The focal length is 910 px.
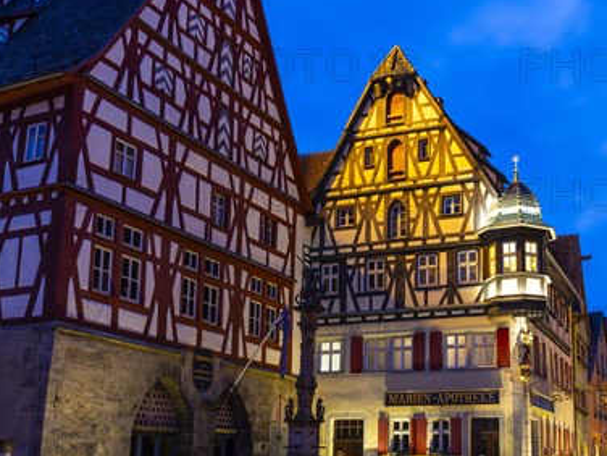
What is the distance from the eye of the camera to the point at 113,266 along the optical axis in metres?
25.2

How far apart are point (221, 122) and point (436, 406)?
1402 cm

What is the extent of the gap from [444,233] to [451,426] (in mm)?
7735

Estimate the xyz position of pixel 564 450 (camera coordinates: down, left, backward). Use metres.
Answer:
(10.35, -12.14, -41.53)

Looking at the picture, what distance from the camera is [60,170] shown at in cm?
2403

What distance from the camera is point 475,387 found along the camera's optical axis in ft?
115

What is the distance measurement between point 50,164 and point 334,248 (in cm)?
1723

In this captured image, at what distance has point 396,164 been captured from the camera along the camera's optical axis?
38686 mm

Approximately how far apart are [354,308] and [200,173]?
11528 mm

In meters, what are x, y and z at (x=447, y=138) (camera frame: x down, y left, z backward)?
(-3.75, -6.05, -37.73)

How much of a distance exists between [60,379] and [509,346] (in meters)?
18.3

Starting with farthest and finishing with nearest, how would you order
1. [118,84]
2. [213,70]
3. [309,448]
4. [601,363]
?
[601,363] → [213,70] → [118,84] → [309,448]

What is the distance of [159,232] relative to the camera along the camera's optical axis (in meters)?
27.2

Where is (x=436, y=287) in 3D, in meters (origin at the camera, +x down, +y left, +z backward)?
(2.40, -5.43, -36.72)

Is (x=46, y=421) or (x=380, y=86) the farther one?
(x=380, y=86)

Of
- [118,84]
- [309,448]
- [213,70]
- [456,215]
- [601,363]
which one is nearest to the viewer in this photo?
[309,448]

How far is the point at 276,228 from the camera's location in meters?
34.1

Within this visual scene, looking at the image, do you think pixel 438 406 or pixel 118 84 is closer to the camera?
pixel 118 84

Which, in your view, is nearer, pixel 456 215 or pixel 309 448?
pixel 309 448

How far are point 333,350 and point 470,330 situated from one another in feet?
20.3

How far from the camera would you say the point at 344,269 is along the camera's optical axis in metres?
38.9

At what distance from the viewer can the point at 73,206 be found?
23.9 m

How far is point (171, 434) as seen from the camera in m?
27.6
